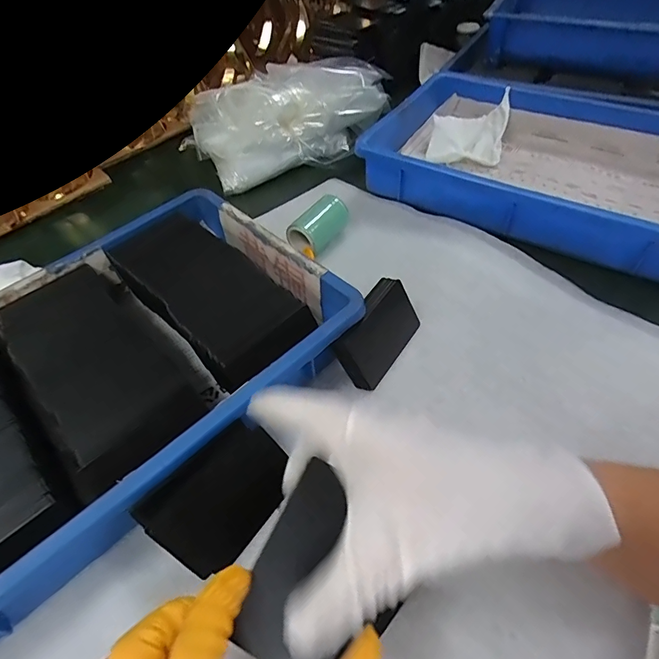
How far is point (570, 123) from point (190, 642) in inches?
25.22

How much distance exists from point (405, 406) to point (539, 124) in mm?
441

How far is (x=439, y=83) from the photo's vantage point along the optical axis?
574 millimetres

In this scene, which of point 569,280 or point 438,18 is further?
point 438,18

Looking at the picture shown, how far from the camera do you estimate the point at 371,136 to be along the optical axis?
48.5 centimetres

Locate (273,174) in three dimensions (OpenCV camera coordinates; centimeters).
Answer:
(-7.1, -19.6, 54.0)

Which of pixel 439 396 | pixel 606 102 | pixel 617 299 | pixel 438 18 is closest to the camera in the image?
pixel 439 396

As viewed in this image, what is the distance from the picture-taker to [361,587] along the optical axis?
16.9cm

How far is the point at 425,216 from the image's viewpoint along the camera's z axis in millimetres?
476

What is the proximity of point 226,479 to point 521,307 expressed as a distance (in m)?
0.30

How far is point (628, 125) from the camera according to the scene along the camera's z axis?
505mm

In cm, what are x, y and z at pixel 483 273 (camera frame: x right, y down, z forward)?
(15.2, -5.5, 41.9)

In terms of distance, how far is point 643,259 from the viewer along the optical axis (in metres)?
0.39

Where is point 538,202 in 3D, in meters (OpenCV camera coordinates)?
(0.199, -0.121, 0.405)

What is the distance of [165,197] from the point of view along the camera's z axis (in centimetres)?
56.5

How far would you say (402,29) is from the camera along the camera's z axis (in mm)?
629

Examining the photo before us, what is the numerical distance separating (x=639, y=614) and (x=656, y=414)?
0.15m

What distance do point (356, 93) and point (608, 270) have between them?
344 millimetres

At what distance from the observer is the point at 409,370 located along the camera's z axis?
0.37m

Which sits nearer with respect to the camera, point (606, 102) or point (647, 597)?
point (647, 597)

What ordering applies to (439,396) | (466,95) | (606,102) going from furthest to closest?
(466,95) > (606,102) > (439,396)

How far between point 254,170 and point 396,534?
467mm
